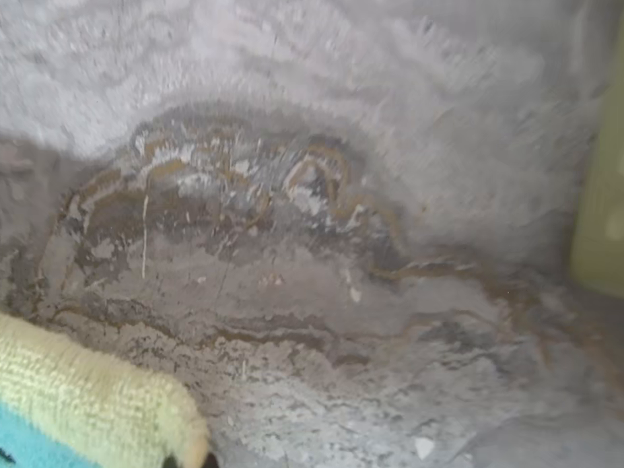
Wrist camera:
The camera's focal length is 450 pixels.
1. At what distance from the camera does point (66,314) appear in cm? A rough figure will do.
15
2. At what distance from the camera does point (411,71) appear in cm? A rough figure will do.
16
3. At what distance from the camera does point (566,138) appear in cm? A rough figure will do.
16
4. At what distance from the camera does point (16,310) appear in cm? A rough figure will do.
15
